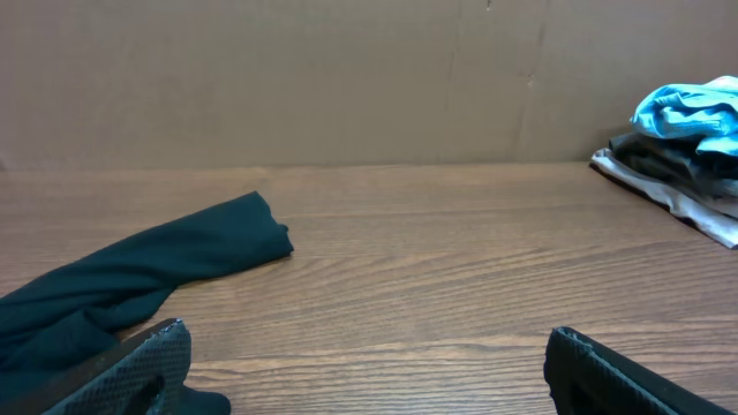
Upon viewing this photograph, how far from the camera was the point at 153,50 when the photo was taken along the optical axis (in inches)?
19.69

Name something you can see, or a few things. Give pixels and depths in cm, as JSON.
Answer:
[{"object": "brown wall", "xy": [345, 80], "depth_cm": 55.9}]

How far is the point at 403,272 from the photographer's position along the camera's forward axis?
0.379 metres

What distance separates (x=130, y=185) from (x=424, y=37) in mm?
471

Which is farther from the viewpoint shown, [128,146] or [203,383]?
[128,146]

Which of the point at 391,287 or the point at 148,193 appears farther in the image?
the point at 148,193

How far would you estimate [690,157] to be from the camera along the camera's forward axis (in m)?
0.513

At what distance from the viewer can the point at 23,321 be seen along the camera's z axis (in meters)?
0.273

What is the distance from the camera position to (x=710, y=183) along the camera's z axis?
0.498m

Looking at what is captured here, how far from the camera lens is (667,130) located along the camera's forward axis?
52.6 cm

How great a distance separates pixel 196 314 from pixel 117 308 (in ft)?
0.203

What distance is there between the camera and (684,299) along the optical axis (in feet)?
1.169

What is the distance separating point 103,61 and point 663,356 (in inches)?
27.67

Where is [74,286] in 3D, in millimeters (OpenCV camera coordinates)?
(-239, 63, 300)

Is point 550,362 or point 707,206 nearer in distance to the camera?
point 550,362

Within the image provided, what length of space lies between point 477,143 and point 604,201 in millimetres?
216

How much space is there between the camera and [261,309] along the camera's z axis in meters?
0.329

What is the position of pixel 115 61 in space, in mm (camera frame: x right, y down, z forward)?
(-343, -198, 500)
